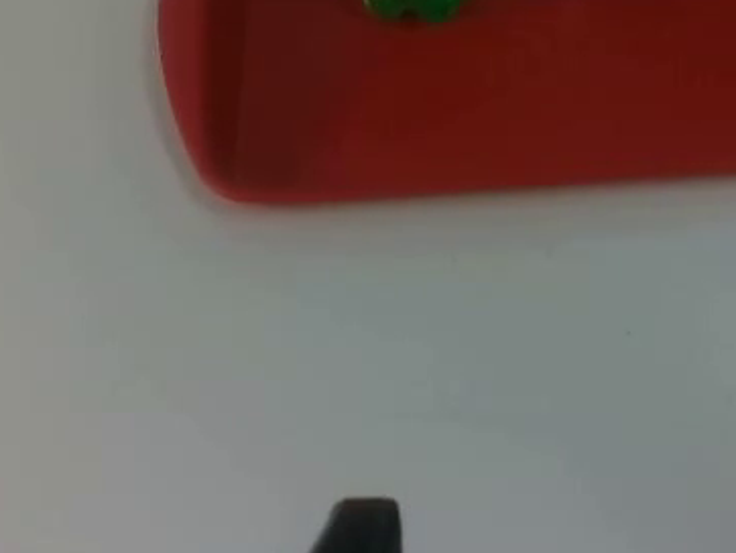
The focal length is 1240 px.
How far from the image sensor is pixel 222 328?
1.606 ft

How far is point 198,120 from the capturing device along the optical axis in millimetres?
527

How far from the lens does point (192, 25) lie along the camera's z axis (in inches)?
21.80

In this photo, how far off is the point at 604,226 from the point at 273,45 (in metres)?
0.18

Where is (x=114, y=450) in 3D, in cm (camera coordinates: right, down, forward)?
(-9.1, 6.3, 46.0)

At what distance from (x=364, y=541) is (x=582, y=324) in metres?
0.38

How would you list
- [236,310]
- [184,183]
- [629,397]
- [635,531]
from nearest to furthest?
[635,531] < [629,397] < [236,310] < [184,183]

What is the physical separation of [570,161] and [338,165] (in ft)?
0.32

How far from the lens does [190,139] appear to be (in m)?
0.52

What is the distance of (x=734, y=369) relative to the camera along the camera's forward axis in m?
0.46

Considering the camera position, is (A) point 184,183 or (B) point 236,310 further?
(A) point 184,183

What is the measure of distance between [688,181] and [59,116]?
280 millimetres

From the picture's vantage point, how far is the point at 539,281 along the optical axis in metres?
0.49

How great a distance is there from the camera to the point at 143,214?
53.0 centimetres

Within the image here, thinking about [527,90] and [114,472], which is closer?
[114,472]

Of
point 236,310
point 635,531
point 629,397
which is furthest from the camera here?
point 236,310

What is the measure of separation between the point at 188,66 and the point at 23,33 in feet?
0.37

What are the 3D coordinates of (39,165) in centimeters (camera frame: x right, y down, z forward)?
(-14.3, -4.9, 55.3)

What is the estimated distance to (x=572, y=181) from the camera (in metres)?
0.52

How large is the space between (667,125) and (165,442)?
0.25 meters

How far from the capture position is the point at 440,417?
0.46m

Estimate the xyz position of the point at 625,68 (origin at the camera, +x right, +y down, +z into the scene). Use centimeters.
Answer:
(11.6, -9.4, 55.5)
